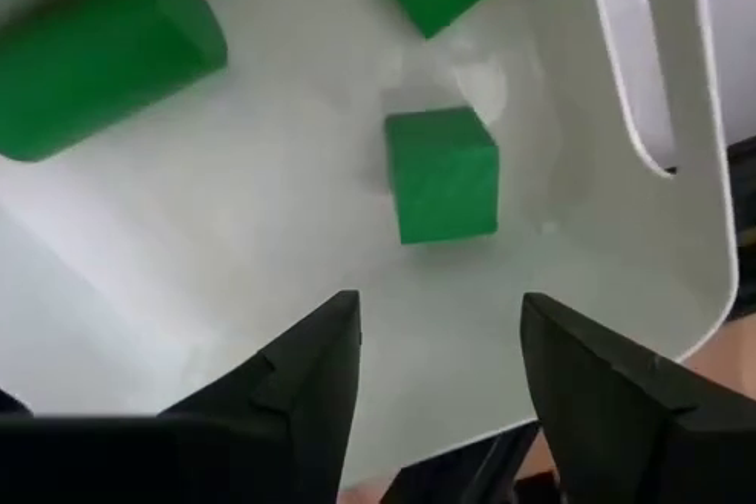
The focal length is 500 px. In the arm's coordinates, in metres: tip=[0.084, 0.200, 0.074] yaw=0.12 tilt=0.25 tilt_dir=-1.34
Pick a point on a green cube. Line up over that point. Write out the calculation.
Green cube: pixel (443, 150)
Going straight down, the gripper lands at: (430, 201)
Gap right in the picture ~ 0.003 m
Gap up in the picture ~ 0.015 m
Picture right, in the arm's axes = (cos(yaw), sin(yaw)) = (cos(0.12), sin(0.12)) = (0.993, 0.120)
Picture up, in the arm's axes = (-sin(yaw), cos(yaw)) = (-0.120, 0.993)
Move = gap right * picture right + gap up * picture up = 0.003 * (0.993, 0.120) + 0.015 * (-0.120, 0.993) = (0.001, 0.015) m
Target = tip + move = (0.084, 0.200) + (0.001, 0.015) = (0.085, 0.215) m
Length of the move = sqrt(0.001**2 + 0.015**2) = 0.015 m
Lined up before the move (within 0.02 m)? 0.015 < 0.02, so yes
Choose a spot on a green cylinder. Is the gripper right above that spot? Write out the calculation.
Green cylinder: pixel (110, 51)
Going straight down, the gripper lands at: (430, 201)
Gap right in the picture ~ -0.077 m
Gap up in the picture ~ 0.046 m
Picture right, in the arm's axes = (cos(yaw), sin(yaw)) = (cos(0.12), sin(0.12)) = (0.993, 0.120)
Picture up, in the arm's axes = (-sin(yaw), cos(yaw)) = (-0.120, 0.993)
Move = gap right * picture right + gap up * picture up = -0.077 * (0.993, 0.120) + 0.046 * (-0.120, 0.993) = (-0.082, 0.036) m
Target = tip + move = (0.084, 0.200) + (-0.082, 0.036) = (0.002, 0.236) m
Length of the move = sqrt((-0.082)**2 + 0.036**2) = 0.090 m
Lined up (within 0.02 m)? 0.090 >= 0.02, so no
